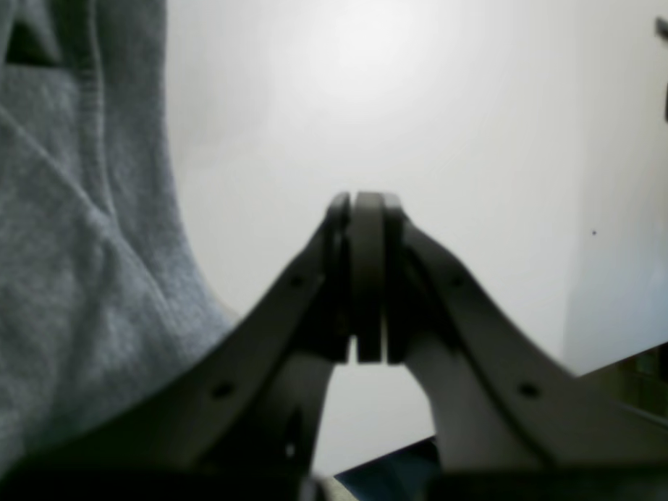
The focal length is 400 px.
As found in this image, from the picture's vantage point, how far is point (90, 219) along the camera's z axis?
0.148 metres

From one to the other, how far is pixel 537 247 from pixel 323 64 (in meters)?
0.195

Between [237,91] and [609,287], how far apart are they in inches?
13.22

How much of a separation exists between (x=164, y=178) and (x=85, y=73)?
4.2 cm

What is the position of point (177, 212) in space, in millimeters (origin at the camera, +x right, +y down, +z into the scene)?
(-59, -15, 161)

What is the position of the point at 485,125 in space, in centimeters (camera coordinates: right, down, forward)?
(9.5, -7.8, 23.9)

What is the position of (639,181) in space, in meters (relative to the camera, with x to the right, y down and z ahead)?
(0.276, -0.063, 0.328)

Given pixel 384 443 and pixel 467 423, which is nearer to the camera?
pixel 467 423

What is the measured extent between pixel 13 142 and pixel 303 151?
102 mm

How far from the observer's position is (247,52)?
17.1 cm

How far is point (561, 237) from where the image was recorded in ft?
0.940

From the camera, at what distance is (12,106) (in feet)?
0.452

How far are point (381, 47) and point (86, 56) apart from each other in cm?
12.8

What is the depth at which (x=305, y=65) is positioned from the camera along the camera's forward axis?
0.184m

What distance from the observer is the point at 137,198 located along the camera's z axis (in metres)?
0.155

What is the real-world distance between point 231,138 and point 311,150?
1.45 inches

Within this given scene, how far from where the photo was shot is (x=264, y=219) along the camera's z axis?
0.596 ft

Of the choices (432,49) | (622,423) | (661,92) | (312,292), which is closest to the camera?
(622,423)

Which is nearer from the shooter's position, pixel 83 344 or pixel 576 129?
pixel 83 344

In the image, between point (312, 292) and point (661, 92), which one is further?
point (661, 92)

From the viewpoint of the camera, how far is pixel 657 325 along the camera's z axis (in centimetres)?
37.5

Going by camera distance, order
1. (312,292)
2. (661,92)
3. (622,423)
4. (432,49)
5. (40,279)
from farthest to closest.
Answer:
(661,92) → (432,49) → (40,279) → (312,292) → (622,423)

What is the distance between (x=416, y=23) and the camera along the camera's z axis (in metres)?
0.208
